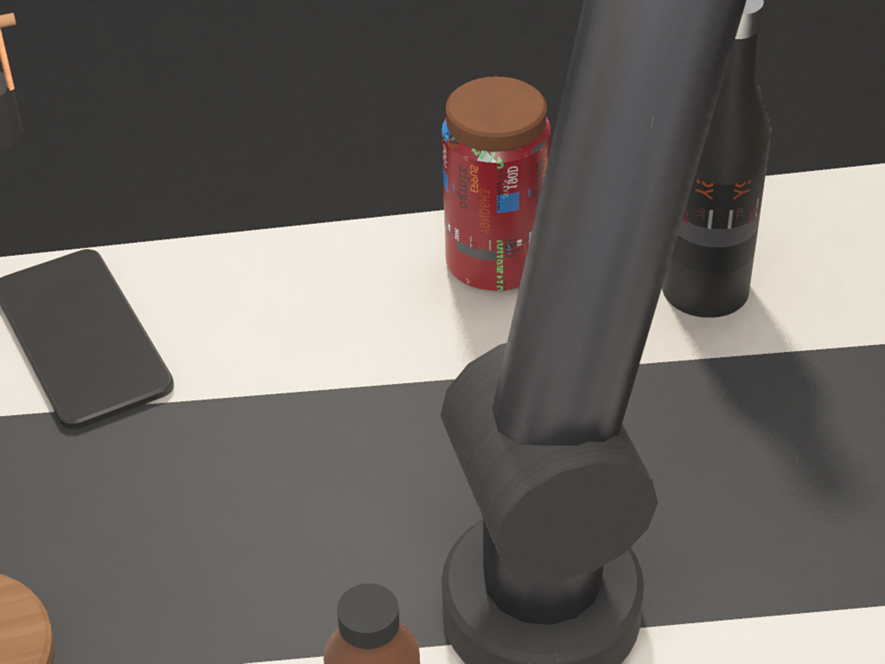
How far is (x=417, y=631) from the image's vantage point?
981 millimetres

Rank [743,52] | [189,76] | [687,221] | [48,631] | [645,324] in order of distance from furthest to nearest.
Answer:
[189,76] > [687,221] > [743,52] > [48,631] > [645,324]

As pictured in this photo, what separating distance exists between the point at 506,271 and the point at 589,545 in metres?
0.329

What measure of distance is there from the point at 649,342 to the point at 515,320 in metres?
0.335

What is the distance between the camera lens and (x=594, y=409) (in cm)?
83.1

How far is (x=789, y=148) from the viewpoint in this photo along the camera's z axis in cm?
266.1

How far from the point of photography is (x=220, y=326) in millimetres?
1170

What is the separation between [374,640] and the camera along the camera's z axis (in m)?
0.831

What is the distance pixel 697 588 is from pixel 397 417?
226 mm

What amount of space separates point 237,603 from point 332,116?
5.968ft

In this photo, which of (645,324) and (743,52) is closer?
(645,324)

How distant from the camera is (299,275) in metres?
1.206

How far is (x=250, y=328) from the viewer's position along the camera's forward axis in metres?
1.168

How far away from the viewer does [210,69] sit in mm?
2847

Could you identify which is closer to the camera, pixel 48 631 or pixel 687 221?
pixel 48 631

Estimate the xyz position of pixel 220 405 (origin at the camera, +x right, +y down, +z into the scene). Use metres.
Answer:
(-0.144, 0.047, 1.115)

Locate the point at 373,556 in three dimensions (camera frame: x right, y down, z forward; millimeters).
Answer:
(-41, 133, 1022)
